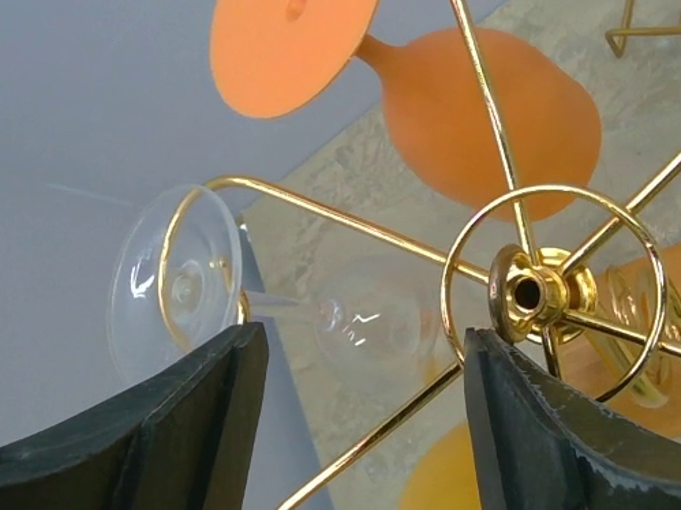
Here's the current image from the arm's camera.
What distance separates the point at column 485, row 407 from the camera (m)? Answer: 0.12 metres or so.
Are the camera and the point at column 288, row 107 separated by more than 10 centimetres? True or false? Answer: true
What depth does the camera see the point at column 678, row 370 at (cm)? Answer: Approximately 38 centimetres.
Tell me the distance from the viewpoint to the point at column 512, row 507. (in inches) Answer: 4 inches or so.
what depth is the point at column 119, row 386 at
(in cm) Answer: Its depth is about 50 centimetres.
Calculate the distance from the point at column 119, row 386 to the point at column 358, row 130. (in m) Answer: About 0.32 metres, straight-line.
